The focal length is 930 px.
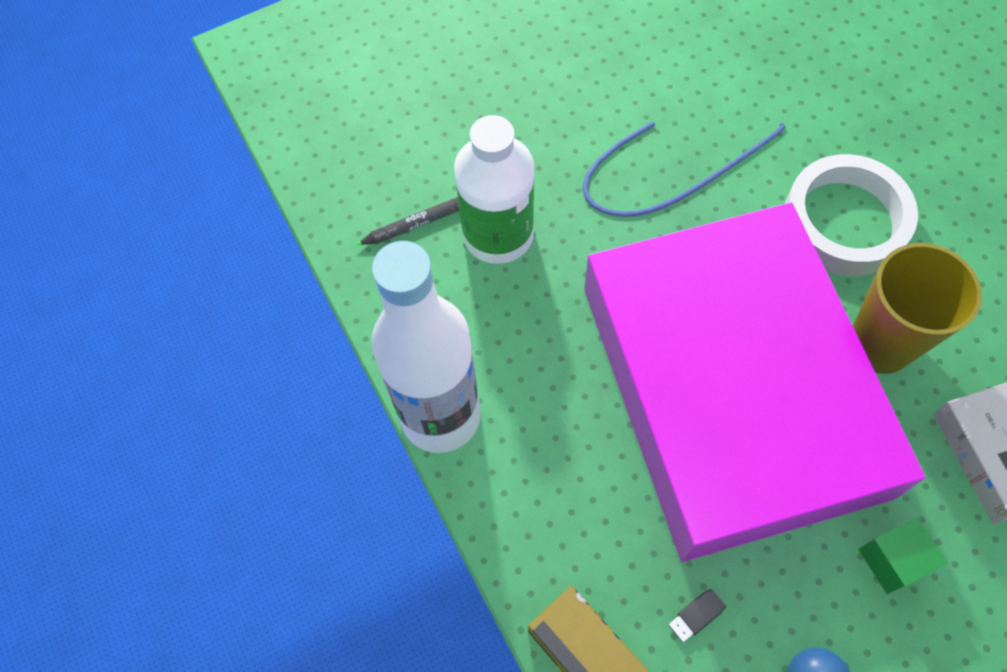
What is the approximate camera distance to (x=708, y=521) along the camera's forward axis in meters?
0.600

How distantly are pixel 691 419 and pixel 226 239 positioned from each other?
1.214 metres

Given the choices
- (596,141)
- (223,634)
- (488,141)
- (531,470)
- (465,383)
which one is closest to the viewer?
(465,383)

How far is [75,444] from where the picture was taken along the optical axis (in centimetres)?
149.9

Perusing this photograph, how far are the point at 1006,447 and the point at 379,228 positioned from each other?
19.25 inches

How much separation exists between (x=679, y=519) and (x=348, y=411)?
967mm

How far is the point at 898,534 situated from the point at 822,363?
0.123m

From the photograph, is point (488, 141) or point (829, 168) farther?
point (829, 168)

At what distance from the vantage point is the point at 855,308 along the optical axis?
0.723m

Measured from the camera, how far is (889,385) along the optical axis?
0.696m

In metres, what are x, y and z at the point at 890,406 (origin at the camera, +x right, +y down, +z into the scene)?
(0.261, 0.047, 0.629)

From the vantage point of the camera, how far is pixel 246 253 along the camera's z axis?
64.42 inches

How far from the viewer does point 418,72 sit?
0.828 meters

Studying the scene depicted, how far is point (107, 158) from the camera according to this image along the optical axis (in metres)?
1.727

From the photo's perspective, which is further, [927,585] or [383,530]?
[383,530]

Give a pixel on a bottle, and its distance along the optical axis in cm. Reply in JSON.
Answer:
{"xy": [496, 192], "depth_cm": 65.9}

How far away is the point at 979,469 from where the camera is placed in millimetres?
646

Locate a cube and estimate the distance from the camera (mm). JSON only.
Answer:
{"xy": [902, 555], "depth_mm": 611}

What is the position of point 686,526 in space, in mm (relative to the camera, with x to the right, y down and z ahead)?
(118, 123, 602)
